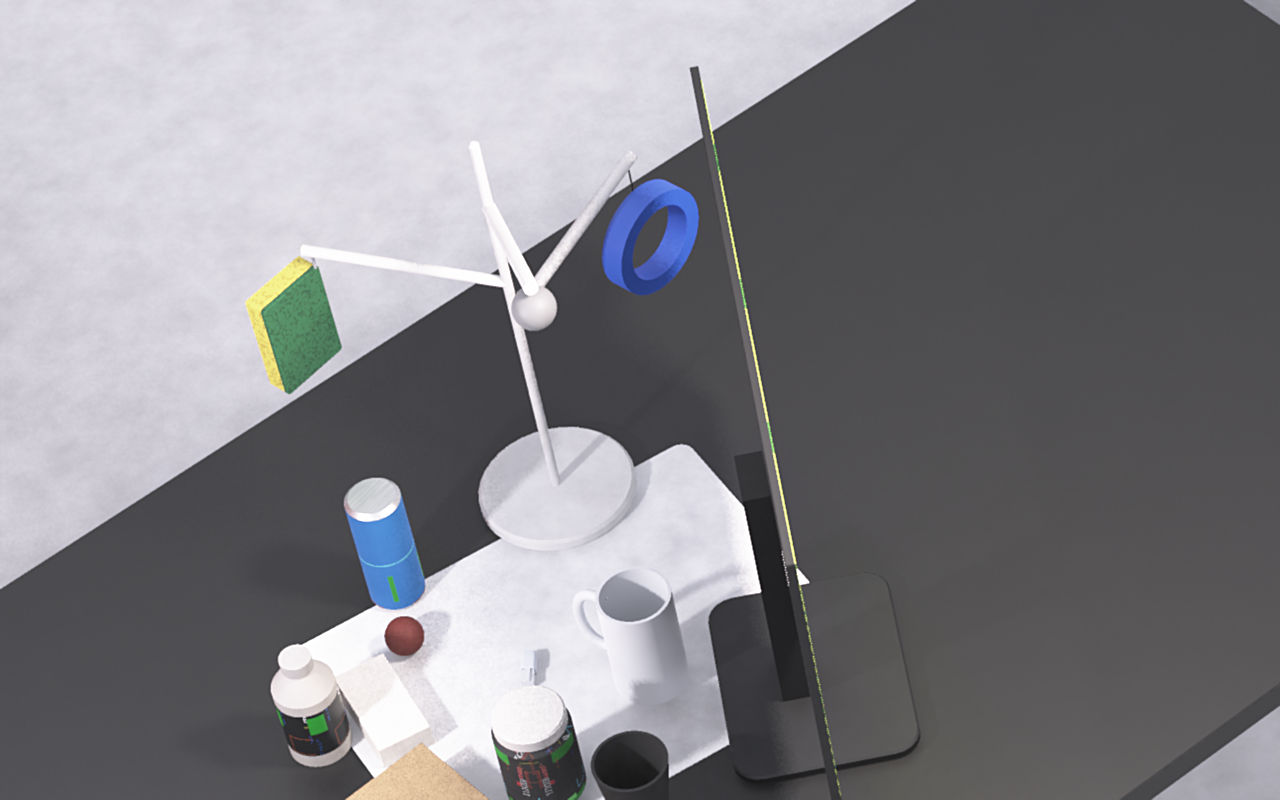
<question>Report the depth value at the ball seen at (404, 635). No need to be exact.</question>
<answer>About 4.4 meters.</answer>
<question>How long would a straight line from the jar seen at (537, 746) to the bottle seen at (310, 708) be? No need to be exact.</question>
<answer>My estimate is 0.2 meters.</answer>
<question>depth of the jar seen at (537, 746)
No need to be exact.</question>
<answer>4.2 meters from the camera.</answer>
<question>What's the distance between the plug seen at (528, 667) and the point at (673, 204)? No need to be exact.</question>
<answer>approx 0.5 meters</answer>
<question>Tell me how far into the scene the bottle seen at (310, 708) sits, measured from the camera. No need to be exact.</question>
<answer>It's about 4.3 meters away.</answer>
